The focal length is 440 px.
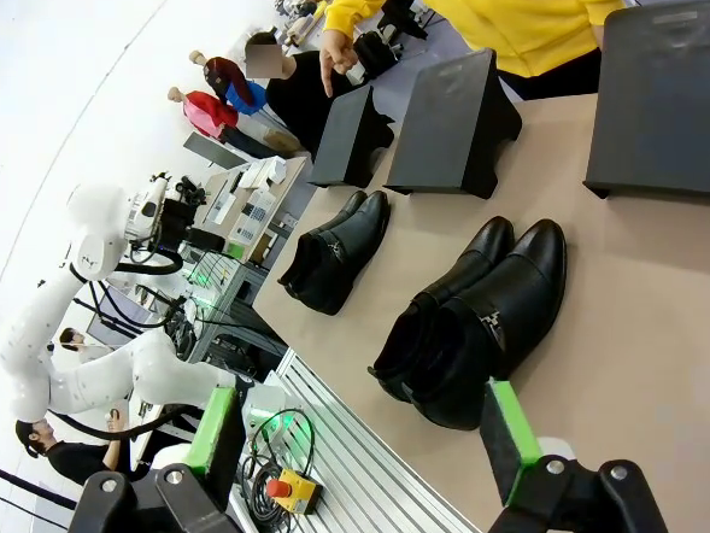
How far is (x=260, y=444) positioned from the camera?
3.392 feet

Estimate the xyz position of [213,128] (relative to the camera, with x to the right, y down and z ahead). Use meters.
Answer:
(-1.422, -1.404, 4.144)

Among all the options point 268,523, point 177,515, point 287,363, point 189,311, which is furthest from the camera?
point 189,311

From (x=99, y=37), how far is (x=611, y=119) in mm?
4765

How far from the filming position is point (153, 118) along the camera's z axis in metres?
4.106

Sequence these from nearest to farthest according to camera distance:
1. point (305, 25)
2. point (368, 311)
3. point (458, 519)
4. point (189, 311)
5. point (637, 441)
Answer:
point (637, 441) < point (458, 519) < point (368, 311) < point (189, 311) < point (305, 25)

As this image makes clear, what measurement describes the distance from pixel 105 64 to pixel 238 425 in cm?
480.9

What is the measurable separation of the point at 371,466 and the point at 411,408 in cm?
26.3

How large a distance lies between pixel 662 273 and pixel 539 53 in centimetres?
55.6

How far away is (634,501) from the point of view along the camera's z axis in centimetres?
8.2

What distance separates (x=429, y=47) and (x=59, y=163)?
3.821 meters

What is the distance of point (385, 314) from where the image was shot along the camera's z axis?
71.7 centimetres

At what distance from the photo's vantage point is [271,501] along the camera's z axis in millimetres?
907

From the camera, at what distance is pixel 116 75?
12.323ft

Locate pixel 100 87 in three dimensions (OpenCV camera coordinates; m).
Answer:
(-2.602, -1.859, 3.723)

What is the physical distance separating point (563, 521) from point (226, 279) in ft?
6.982

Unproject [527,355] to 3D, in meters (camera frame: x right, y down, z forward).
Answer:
(0.196, 0.099, 0.464)

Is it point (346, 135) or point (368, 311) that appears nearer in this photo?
point (368, 311)

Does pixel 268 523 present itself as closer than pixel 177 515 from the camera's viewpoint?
No

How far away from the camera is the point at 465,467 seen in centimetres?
45.2

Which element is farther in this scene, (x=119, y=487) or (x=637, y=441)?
(x=637, y=441)

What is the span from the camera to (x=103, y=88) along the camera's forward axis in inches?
147.21

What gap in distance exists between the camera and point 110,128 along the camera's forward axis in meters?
3.937
